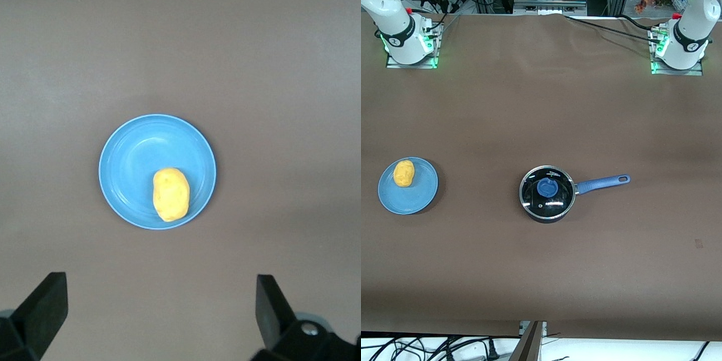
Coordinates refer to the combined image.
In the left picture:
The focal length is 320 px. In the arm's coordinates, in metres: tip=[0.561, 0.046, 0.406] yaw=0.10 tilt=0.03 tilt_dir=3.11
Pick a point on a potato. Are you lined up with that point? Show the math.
Potato: at (170, 196)
Where the gripper would land: (183, 172)
Offset right in the picture ≈ -0.021 m
Offset up in the picture ≈ -0.033 m
Picture right, in the arm's axes = (cos(yaw), sin(yaw)) = (cos(0.10), sin(0.10)) = (0.995, 0.100)
Picture up, in the arm's axes = (-sin(yaw), cos(yaw)) = (-0.100, 0.995)
Move = offset right * picture right + offset up * picture up = -0.021 * (0.995, 0.100) + (-0.033) * (-0.100, 0.995) = (-0.018, -0.035) m
Goal = tip + move = (0.561, 0.046) + (-0.018, -0.035) = (0.543, 0.011) m
Distance to move = sqrt((-0.018)^2 + (-0.035)^2) = 0.039 m
Lined up (within 0.02 m)? 0.039 >= 0.02, so no
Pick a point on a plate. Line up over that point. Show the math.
Plate: at (133, 162)
Where the gripper would land: (183, 172)
Offset right in the picture ≈ -0.087 m
Offset up in the picture ≈ 0.017 m
Picture right, in the arm's axes = (cos(yaw), sin(yaw)) = (cos(0.10), sin(0.10)) = (0.995, 0.100)
Picture up, in the arm's axes = (-sin(yaw), cos(yaw)) = (-0.100, 0.995)
Move = offset right * picture right + offset up * picture up = -0.087 * (0.995, 0.100) + 0.017 * (-0.100, 0.995) = (-0.088, 0.008) m
Goal = tip + move = (0.561, 0.046) + (-0.088, 0.008) = (0.473, 0.054) m
Distance to move = sqrt((-0.088)^2 + 0.008^2) = 0.088 m
Lined up to begin with (within 0.02 m)? 0.088 >= 0.02, so no
